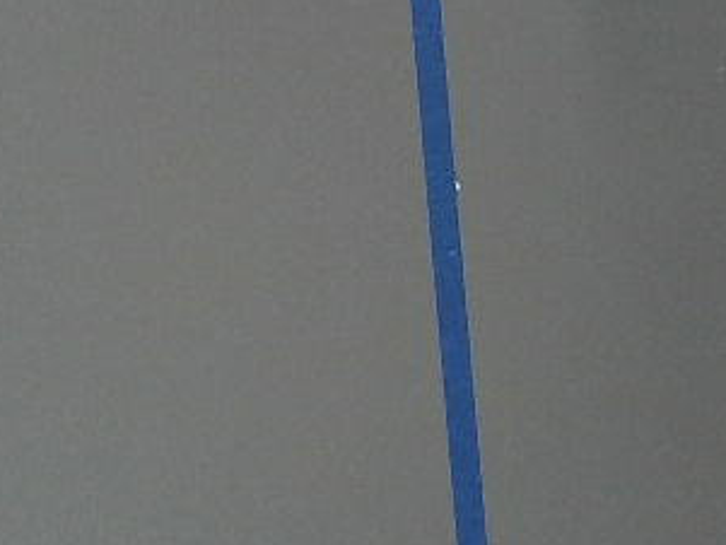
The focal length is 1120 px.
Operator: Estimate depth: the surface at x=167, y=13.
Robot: 36.2 centimetres.
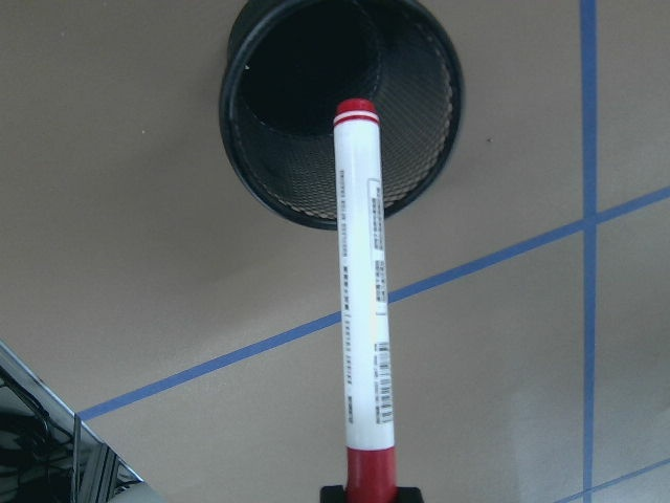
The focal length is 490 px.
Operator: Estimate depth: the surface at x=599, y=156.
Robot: 33.4 centimetres.
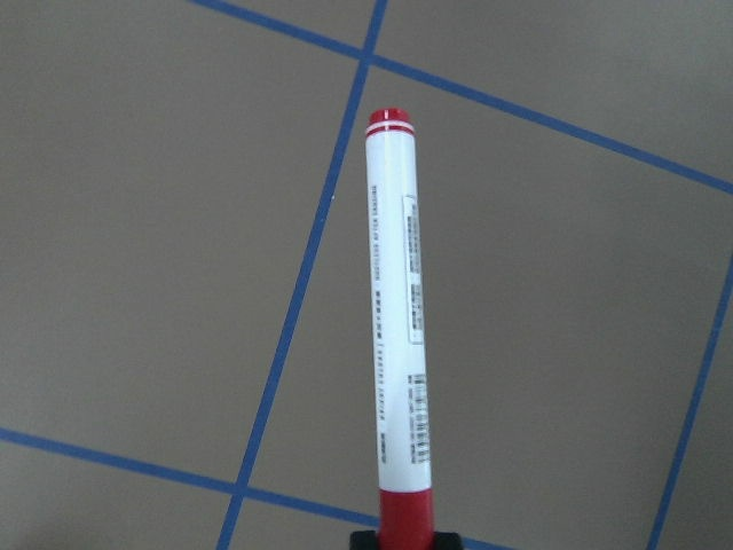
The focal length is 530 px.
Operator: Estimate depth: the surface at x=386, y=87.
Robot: 46.8 centimetres.
